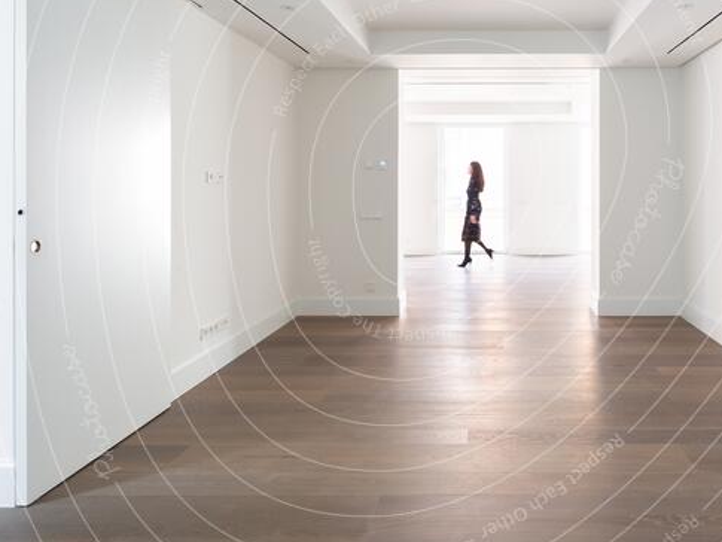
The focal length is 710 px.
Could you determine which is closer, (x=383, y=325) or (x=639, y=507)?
(x=639, y=507)

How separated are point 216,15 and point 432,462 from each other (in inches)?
129

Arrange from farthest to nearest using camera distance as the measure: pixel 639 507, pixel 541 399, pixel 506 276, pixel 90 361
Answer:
pixel 506 276 > pixel 541 399 > pixel 90 361 > pixel 639 507

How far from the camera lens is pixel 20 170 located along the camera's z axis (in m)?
2.93

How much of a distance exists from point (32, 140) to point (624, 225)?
209 inches

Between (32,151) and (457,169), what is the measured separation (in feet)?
36.3

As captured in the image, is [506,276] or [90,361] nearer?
[90,361]

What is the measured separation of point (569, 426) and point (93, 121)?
278cm

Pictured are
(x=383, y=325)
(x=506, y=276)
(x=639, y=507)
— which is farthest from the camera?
(x=506, y=276)

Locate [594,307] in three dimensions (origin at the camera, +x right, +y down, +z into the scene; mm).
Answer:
(2369, 373, 6952)

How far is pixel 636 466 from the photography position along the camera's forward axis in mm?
3095

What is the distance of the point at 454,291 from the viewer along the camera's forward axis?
28.8 ft

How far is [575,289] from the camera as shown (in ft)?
28.3

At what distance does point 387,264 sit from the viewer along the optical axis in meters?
7.16

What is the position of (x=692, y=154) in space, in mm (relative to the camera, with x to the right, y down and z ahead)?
(3025, -1060, 6071)

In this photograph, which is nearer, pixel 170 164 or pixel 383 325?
pixel 170 164

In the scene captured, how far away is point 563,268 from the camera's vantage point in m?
10.7

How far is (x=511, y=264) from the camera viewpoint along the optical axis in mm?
11418

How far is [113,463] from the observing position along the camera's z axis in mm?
3460

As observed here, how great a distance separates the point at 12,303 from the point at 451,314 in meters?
4.79

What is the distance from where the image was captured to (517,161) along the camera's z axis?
12.7 meters

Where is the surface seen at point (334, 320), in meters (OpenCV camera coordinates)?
(-0.24, 0.48, 6.97)

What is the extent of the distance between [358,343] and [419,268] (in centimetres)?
529
